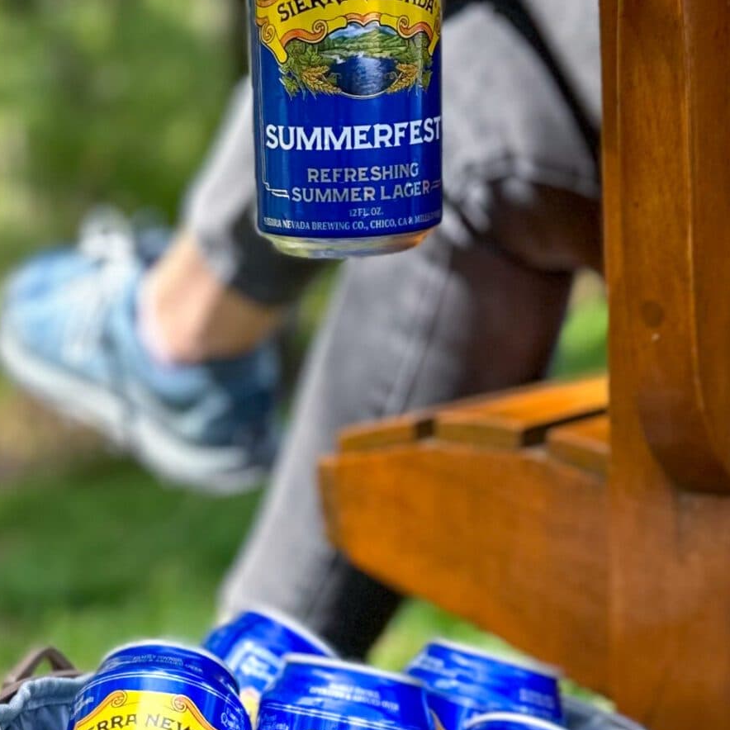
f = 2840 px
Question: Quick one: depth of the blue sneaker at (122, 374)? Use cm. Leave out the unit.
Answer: 149.5

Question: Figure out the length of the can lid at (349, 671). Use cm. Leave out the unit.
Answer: 4.9

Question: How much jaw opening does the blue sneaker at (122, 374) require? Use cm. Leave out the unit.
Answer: 10.9

